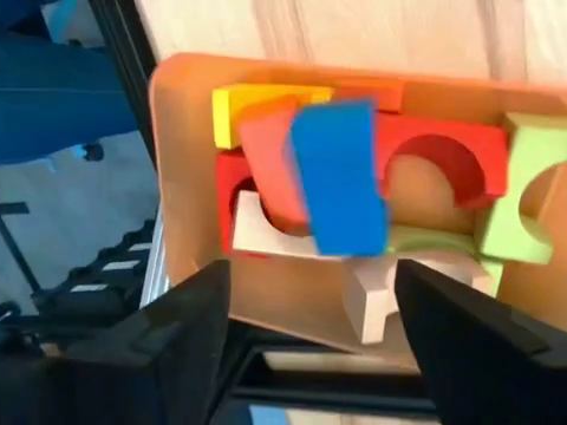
The approach-axis offset between the TCP and the orange tray seen at 173,213 is 85 mm.
In the wrist camera image, pointing straight at the blue block seen at 338,177 requires the gripper to move up.
For the fingertips to be even with the blue block seen at 338,177, the arm must advance 55 mm.
